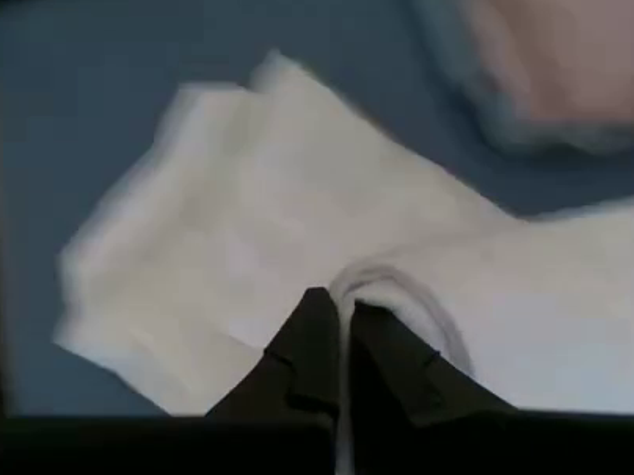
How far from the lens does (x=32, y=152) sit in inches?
15.78

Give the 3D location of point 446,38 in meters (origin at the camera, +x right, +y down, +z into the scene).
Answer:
(0.092, -0.143, 0.366)

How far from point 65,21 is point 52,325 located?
26.2cm

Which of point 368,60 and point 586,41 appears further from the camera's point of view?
point 368,60

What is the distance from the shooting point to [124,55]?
0.412m

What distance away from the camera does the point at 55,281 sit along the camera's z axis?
37.8 centimetres

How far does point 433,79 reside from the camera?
0.389 meters

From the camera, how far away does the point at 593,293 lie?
35.2 centimetres

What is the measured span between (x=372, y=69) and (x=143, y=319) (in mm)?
257

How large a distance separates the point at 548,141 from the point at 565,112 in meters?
0.066

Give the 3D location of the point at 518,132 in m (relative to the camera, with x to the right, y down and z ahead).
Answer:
(0.137, -0.072, 0.355)

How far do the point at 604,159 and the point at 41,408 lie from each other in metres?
0.442

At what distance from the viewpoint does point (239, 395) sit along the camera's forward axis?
0.062 m

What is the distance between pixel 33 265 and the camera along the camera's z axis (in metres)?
0.381

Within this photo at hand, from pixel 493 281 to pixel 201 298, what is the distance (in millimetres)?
205

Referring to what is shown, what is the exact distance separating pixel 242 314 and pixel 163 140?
0.500ft

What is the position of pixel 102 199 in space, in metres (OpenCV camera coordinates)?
(-0.169, -0.030, 0.388)

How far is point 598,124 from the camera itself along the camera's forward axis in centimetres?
32.0

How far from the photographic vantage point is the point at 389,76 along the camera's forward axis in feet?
1.287
